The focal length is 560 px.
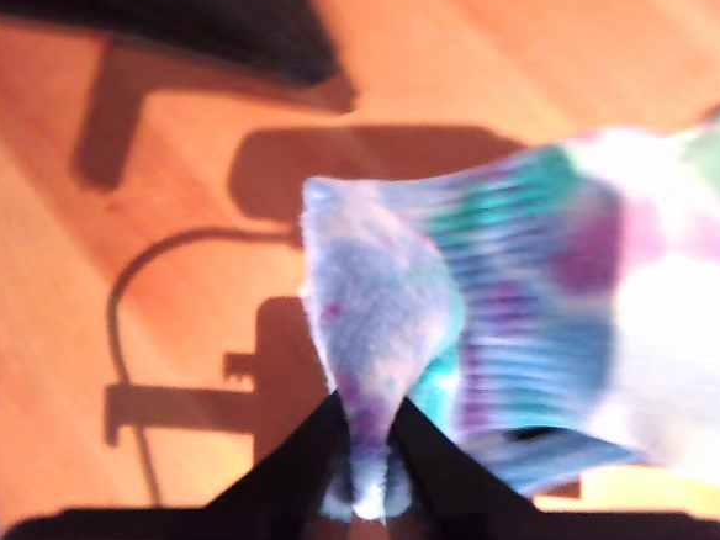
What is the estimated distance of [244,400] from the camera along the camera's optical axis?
0.583 ft

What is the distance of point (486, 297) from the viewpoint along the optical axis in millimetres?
141

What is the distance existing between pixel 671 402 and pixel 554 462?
0.140 ft

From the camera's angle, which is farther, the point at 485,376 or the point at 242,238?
the point at 242,238

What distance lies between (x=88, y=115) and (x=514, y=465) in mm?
176

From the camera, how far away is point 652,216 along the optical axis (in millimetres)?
125

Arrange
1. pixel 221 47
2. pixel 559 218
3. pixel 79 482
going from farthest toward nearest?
pixel 79 482 > pixel 559 218 > pixel 221 47

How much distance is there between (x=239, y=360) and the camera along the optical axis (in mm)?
179

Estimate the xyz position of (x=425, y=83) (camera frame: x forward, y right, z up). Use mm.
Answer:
(171, 20, 57)

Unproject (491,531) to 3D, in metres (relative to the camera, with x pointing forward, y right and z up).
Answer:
(0.054, 0.013, -0.025)

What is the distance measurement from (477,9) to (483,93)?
0.025m

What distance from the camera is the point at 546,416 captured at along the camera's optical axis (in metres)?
0.140

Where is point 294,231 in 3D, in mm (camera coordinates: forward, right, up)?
(177, -21, 12)

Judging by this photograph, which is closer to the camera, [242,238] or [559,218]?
[559,218]

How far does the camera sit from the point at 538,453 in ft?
0.484

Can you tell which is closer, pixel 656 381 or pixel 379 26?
pixel 656 381

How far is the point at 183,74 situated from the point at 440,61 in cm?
8.5

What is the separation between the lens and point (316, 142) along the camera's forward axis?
177 mm

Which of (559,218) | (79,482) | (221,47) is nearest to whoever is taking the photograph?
(221,47)

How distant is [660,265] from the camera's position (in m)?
0.120

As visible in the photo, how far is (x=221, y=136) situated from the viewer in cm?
18.4

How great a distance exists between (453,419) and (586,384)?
0.109 ft

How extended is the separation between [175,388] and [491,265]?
0.358ft
